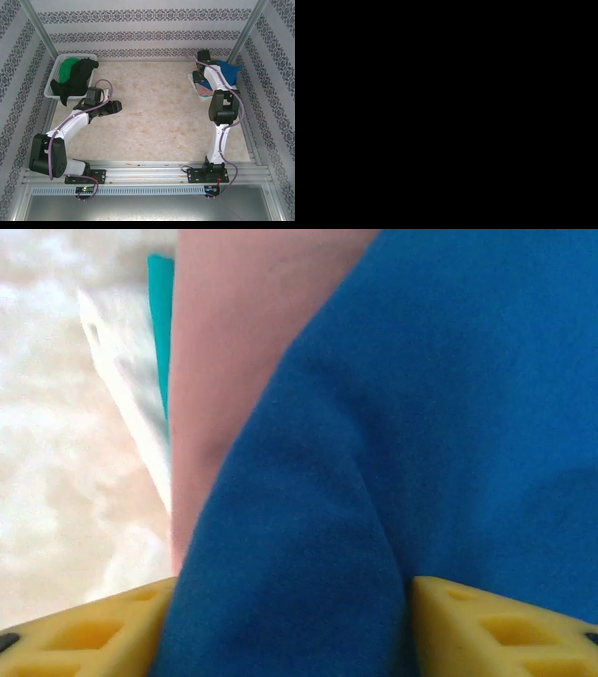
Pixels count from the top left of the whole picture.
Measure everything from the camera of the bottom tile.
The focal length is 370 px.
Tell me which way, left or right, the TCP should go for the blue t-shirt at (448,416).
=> Right for the blue t-shirt at (448,416).
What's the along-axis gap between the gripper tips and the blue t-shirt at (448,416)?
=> Around 0.9 inches forward.
